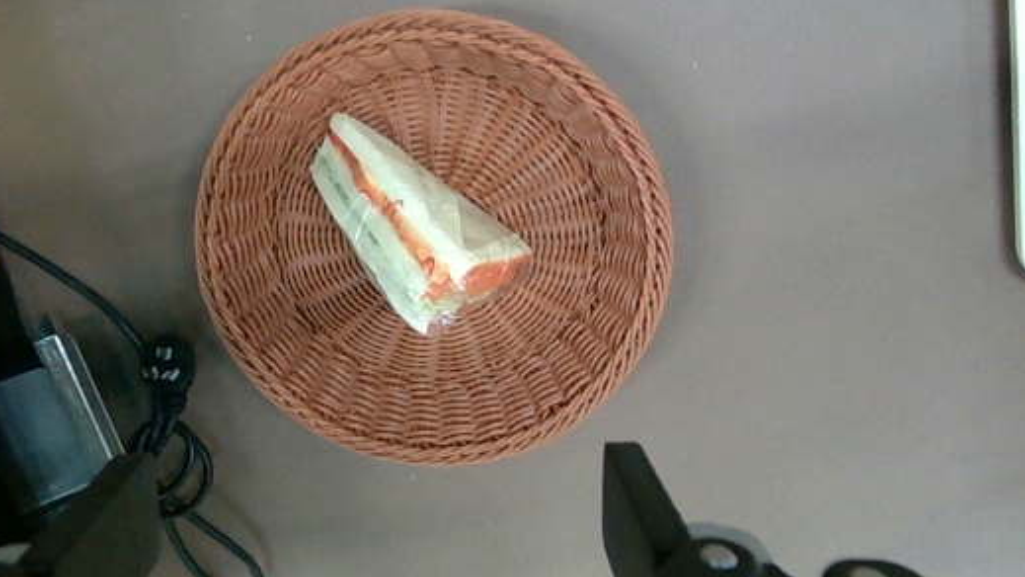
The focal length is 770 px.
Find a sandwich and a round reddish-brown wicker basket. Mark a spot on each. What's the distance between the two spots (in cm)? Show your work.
Sandwich: pixel (413, 220), depth: about 43.5 cm
Round reddish-brown wicker basket: pixel (581, 305), depth: about 49.8 cm
Difference in the image plane: about 11.8 cm
Depth difference = 49.8 - 43.5 = 6.3 cm
Total distance = sqrt(difference in the image plane^2 + depth difference^2) = sqrt(11.8^2 + 6.3^2) = 13.4 cm
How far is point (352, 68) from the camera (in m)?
0.454
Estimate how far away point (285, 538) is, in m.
0.555
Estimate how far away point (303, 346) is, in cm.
49.8
